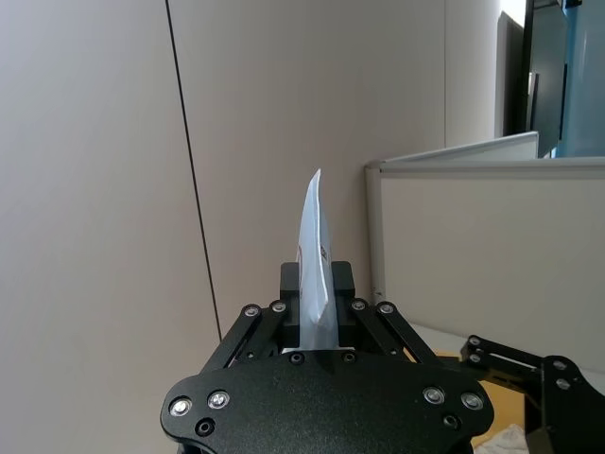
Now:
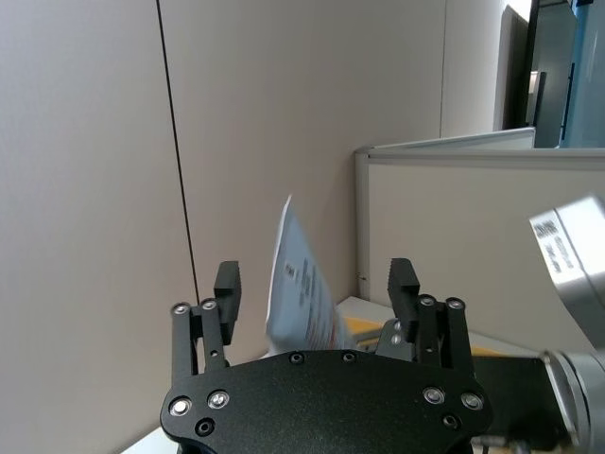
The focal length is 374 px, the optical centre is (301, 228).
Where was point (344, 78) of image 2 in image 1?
[352, 94]
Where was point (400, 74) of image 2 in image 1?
[404, 85]
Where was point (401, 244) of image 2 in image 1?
[415, 257]
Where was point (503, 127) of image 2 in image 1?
[504, 131]
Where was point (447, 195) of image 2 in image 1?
[462, 207]
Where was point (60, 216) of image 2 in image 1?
[78, 253]
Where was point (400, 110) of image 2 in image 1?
[406, 121]
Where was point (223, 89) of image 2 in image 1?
[235, 112]
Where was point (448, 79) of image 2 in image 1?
[450, 88]
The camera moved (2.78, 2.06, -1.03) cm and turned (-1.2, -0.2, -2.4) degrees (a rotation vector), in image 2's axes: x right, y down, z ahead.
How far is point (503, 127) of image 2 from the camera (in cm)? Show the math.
Match in image 1: (504, 131)
Lens distortion: small
Without the rotation = (504, 131) rotated by (1.2, 0.2, 2.4) degrees = (511, 131)
Shift in x = 511 − 503 = 8 px, too small to triangulate
Depth ≈ 160.4 cm
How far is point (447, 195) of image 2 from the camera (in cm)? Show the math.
Match in image 1: (462, 207)
Lens distortion: small
Without the rotation = (462, 207) rotated by (1.2, 0.2, 2.4) degrees = (465, 206)
Shift in x = 465 − 447 = 18 px
Pixels from centre = 465 − 301 = 164 px
Depth = (focal length × move right − pixels from centre × move ahead) ÷ shift = (374 × 2.78 − 164 × (-1.03)) ÷ 18 = (1039.72 − (-168.92)) ÷ 18 = 1208.64 ÷ 18 = 67.1 cm
